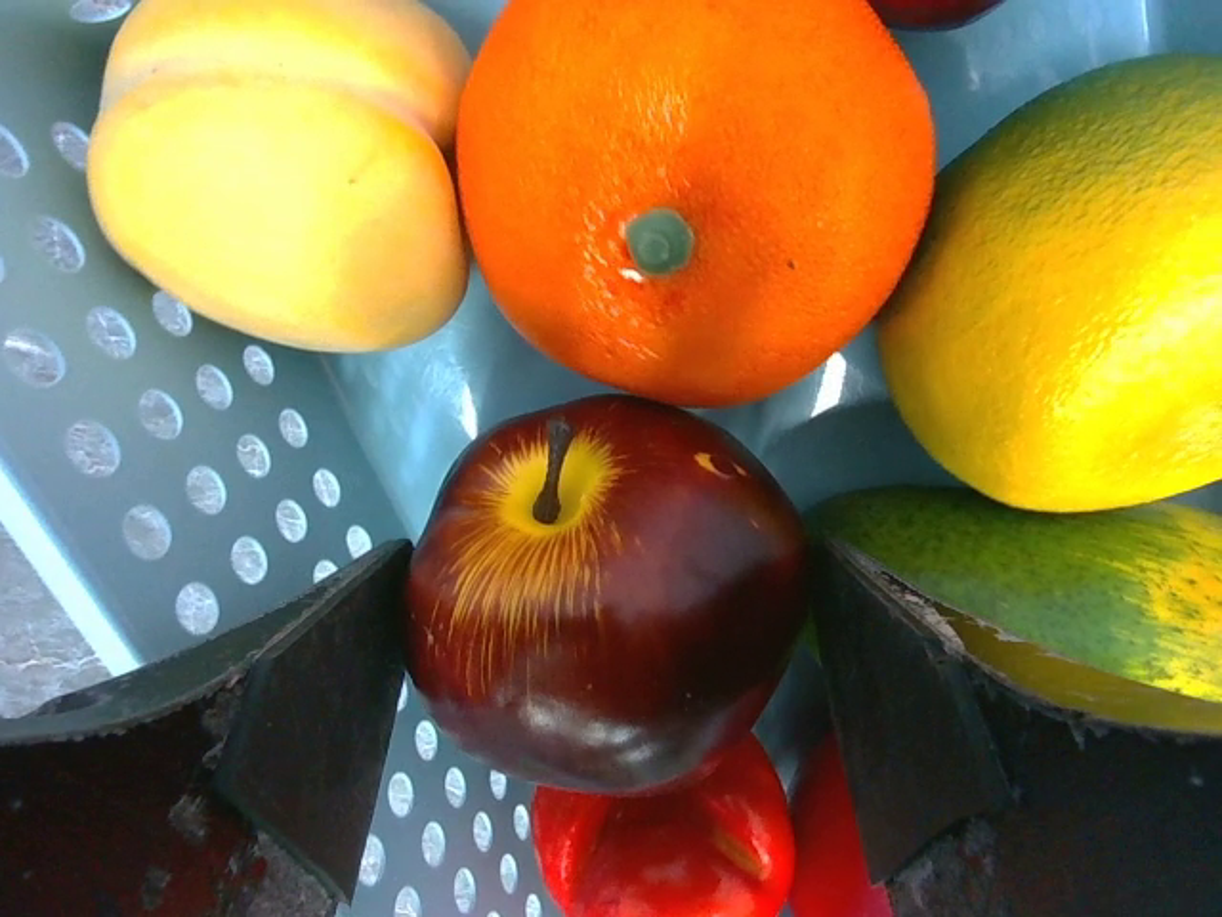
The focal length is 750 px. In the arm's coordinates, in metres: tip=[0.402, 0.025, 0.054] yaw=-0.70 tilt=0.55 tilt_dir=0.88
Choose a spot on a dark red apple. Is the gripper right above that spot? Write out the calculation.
Dark red apple: pixel (602, 631)
Going straight down, the gripper lands at: (610, 553)
Gap right in the picture ≈ -0.001 m
Gap up in the picture ≈ 0.009 m (as if seen from straight overhead; perspective puts the point's pixel below the landing spot)
Picture right, in the arm's axes = (cos(yaw), sin(yaw)) = (cos(-0.70), sin(-0.70)) = (0.765, -0.644)
Picture up, in the arm's axes = (-sin(yaw), cos(yaw)) = (0.644, 0.765)
Move = gap right × picture right + gap up × picture up = -0.001 × (0.765, -0.644) + 0.009 × (0.644, 0.765) = (0.005, 0.008) m
New position = tip + move = (0.402, 0.025) + (0.005, 0.008) = (0.407, 0.033) m
Distance to move = √(0.005² + 0.008²) = 0.009 m
Lined up (within 0.02 m)? 0.009 < 0.02, so yes
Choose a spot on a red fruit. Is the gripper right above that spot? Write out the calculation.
Red fruit: pixel (669, 841)
Going straight down, the gripper lands at: (610, 553)
Gap right in the picture ≈ 0.012 m
Gap up in the picture ≈ -0.059 m
Picture right, in the arm's axes = (cos(yaw), sin(yaw)) = (cos(-0.70), sin(-0.70)) = (0.765, -0.644)
Picture up, in the arm's axes = (-sin(yaw), cos(yaw)) = (0.644, 0.765)
Move = gap right × picture right + gap up × picture up = 0.012 × (0.765, -0.644) + (-0.059) × (0.644, 0.765) = (-0.029, -0.053) m
New position = tip + move = (0.402, 0.025) + (-0.029, -0.053) = (0.373, -0.028) m
Distance to move = √((-0.029)² + (-0.053)²) = 0.060 m
Lined up (within 0.02 m)? 0.060 ≥ 0.02, so no
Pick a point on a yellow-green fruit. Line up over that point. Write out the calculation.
Yellow-green fruit: pixel (1070, 287)
Going straight down, the gripper lands at: (610, 553)
Gap right in the picture ≈ 0.068 m
Gap up in the picture ≈ 0.055 m
Picture right, in the arm's axes = (cos(yaw), sin(yaw)) = (cos(-0.70), sin(-0.70)) = (0.765, -0.644)
Picture up, in the arm's axes = (-sin(yaw), cos(yaw)) = (0.644, 0.765)
Move = gap right × picture right + gap up × picture up = 0.068 × (0.765, -0.644) + 0.055 × (0.644, 0.765) = (0.087, -0.002) m
New position = tip + move = (0.402, 0.025) + (0.087, -0.002) = (0.489, 0.023) m
Distance to move = √(0.087² + (-0.002)²) = 0.087 m
Lined up before moving (within 0.02 m)? 0.087 ≥ 0.02, so no
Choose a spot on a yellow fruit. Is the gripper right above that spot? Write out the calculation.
Yellow fruit: pixel (277, 172)
Going straight down, the gripper lands at: (610, 553)
Gap right in the picture ≈ -0.046 m
Gap up in the picture ≈ 0.070 m
Picture right, in the arm's axes = (cos(yaw), sin(yaw)) = (cos(-0.70), sin(-0.70)) = (0.765, -0.644)
Picture up, in the arm's axes = (-sin(yaw), cos(yaw)) = (0.644, 0.765)
Move = gap right × picture right + gap up × picture up = -0.046 × (0.765, -0.644) + 0.070 × (0.644, 0.765) = (0.010, 0.083) m
New position = tip + move = (0.402, 0.025) + (0.010, 0.083) = (0.412, 0.108) m
Distance to move = √(0.010² + 0.083²) = 0.084 m
Lined up (within 0.02 m)? 0.084 ≥ 0.02, so no
